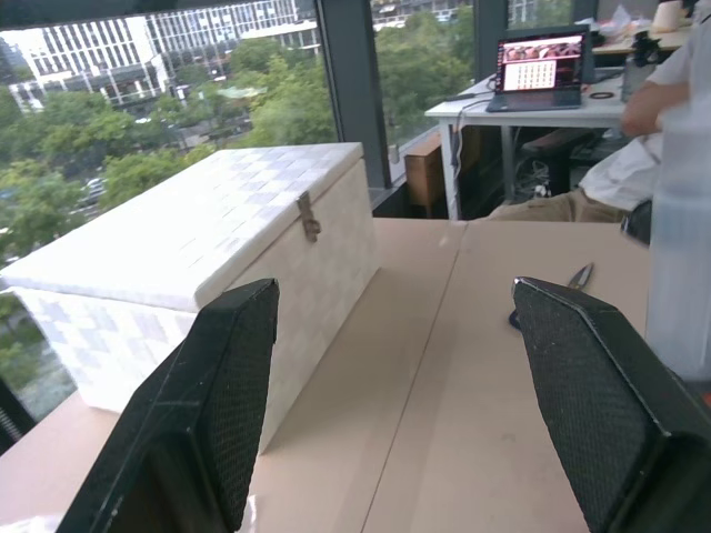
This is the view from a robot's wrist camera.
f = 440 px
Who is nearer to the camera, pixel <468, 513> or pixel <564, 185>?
Pixel <468, 513>.
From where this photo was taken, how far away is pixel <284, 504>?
Approximately 312 millimeters.
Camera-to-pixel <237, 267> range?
Approximately 317 millimeters.
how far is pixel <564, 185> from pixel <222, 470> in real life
Approximately 1296 millimeters.
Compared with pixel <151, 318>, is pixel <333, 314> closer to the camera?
Nope.
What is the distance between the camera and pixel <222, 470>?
Approximately 64 millimeters.
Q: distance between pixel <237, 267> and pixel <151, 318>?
Approximately 77 millimeters.
